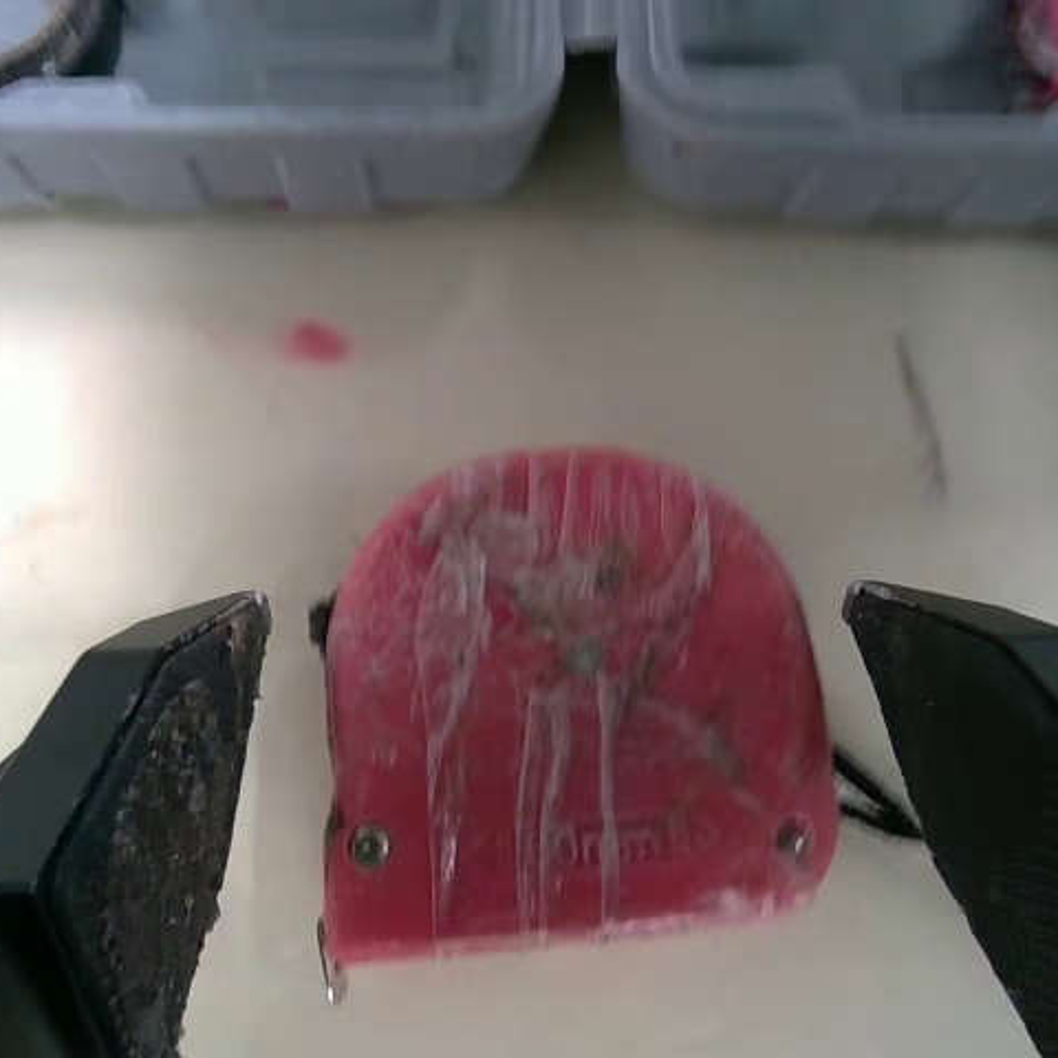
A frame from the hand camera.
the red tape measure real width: 0.052 m
